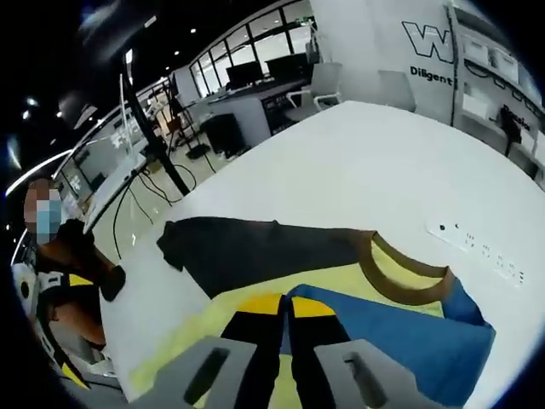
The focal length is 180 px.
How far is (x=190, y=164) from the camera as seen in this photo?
2.47 meters

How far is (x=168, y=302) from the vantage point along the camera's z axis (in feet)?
0.69

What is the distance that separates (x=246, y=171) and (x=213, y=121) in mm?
2117

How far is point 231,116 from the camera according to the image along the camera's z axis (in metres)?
1.94

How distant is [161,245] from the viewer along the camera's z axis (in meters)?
0.29

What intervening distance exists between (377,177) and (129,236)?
252.9cm

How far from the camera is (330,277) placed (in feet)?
0.63

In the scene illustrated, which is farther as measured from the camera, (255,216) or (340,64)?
(340,64)

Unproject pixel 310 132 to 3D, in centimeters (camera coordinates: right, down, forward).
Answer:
(8.1, -23.6, 48.1)

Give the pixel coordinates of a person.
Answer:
(72, 255)

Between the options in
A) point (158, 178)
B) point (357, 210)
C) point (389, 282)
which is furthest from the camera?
point (158, 178)

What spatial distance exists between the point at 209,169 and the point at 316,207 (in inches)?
85.59

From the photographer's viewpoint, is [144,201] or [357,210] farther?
[144,201]

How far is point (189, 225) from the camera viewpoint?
29.6 centimetres

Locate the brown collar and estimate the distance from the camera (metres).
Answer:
(400, 277), 0.166 metres

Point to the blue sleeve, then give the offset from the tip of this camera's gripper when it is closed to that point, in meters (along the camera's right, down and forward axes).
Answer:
(400, 336), offset (0.106, 0.066, -0.009)

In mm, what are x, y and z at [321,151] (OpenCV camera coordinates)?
(90, -144, 391)

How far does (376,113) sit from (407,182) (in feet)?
1.42

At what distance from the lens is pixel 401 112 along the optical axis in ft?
1.74

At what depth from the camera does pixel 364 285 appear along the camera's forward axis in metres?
0.17
